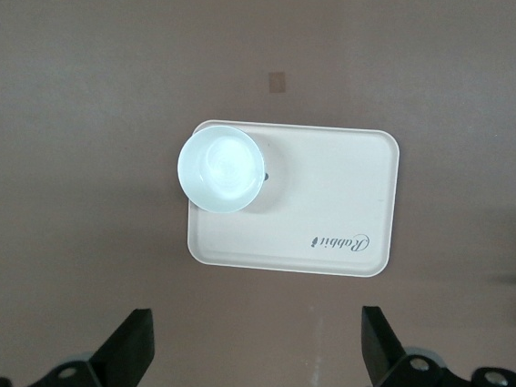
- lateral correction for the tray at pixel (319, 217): right
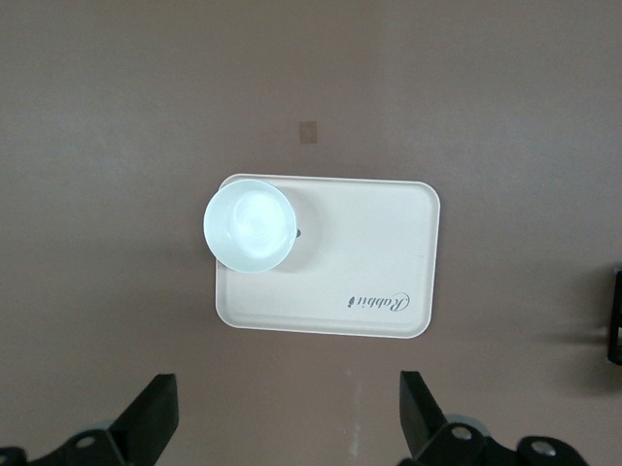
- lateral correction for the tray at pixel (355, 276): right
